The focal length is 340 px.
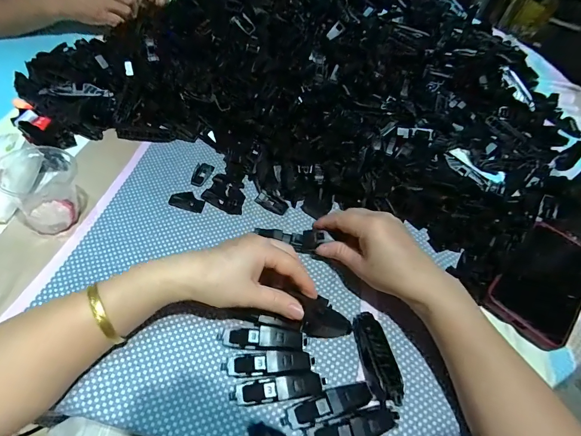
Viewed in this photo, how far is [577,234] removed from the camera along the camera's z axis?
0.44 m

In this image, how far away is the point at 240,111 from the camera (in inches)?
18.32

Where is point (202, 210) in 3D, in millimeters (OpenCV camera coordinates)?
(-108, -9, 401)

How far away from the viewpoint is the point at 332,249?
356mm

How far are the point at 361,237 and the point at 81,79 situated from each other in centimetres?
44.5

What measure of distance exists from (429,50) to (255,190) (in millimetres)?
362

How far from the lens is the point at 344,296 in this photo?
1.164 feet

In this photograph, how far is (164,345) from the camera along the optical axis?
0.30 metres

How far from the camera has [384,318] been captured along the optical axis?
349 mm

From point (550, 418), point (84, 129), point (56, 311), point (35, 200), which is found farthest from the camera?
point (84, 129)

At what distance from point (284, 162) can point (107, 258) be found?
0.784ft

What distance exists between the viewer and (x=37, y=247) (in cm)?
33.4

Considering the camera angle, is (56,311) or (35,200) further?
(35,200)

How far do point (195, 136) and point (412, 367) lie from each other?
1.265 ft

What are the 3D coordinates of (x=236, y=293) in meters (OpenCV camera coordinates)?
(-0.045, 0.061, 0.271)

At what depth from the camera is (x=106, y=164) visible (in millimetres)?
425

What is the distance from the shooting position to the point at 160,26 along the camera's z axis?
490 mm

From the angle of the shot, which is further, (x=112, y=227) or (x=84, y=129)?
(x=84, y=129)

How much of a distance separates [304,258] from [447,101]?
1.177 feet

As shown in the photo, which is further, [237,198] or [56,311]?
[237,198]

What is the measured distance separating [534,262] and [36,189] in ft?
2.06

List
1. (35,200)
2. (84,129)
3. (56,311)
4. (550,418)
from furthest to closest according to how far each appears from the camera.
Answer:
(84,129) → (35,200) → (550,418) → (56,311)

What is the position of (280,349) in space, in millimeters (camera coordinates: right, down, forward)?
(-10, 115, 294)
